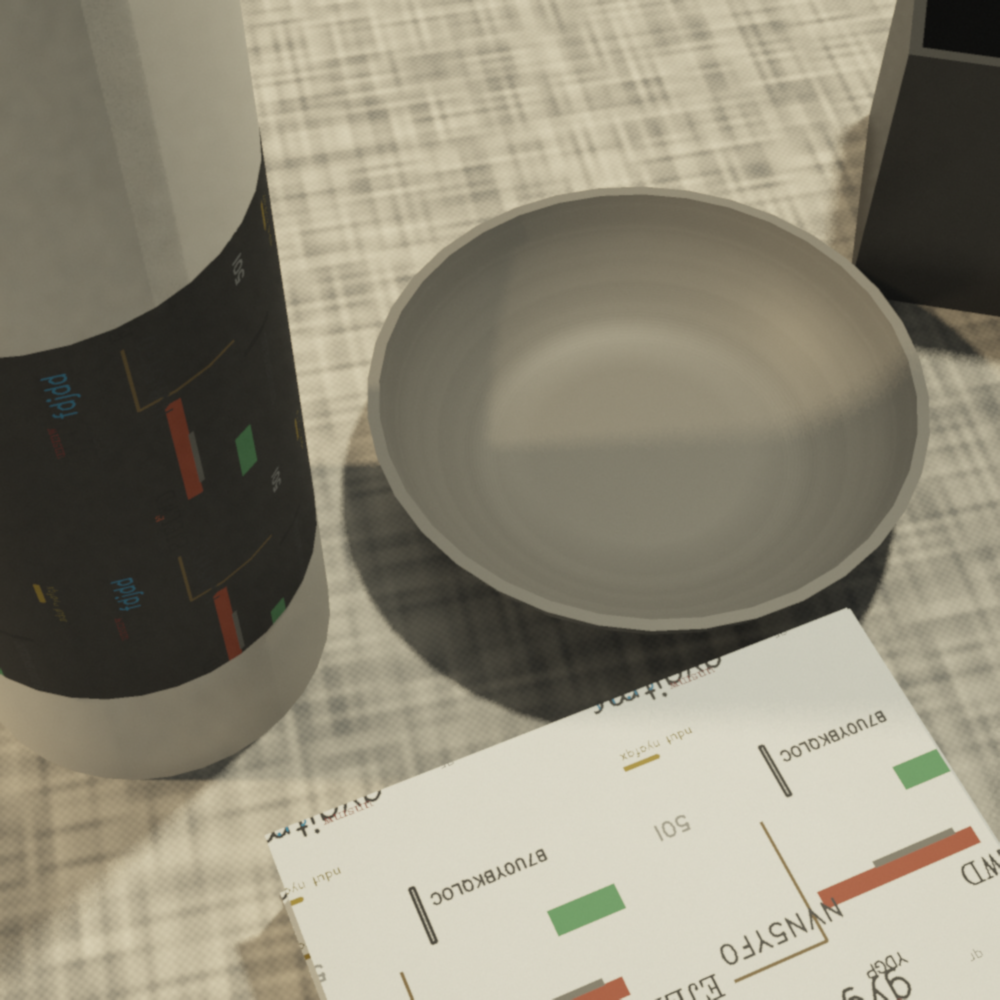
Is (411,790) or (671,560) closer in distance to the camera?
(411,790)

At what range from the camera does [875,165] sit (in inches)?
18.43

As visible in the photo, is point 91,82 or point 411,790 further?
point 411,790

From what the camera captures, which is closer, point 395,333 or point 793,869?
point 793,869

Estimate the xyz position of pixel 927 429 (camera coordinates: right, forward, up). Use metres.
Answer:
(0.105, 0.424, 0.017)

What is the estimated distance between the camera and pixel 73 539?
1.053 ft

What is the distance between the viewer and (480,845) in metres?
0.36

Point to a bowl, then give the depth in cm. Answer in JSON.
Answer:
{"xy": [648, 409], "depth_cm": 46.2}

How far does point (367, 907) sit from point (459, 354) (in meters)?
0.16

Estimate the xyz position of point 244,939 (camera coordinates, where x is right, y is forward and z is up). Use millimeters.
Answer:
(-57, 382, -97)

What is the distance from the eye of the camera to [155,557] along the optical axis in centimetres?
33.3

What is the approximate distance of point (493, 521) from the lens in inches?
17.21

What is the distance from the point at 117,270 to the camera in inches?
10.70

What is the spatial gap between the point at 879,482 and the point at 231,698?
167 millimetres

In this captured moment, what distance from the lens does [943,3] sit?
1.611ft

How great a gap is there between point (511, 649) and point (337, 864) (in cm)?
8.5

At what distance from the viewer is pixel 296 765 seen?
1.334 feet
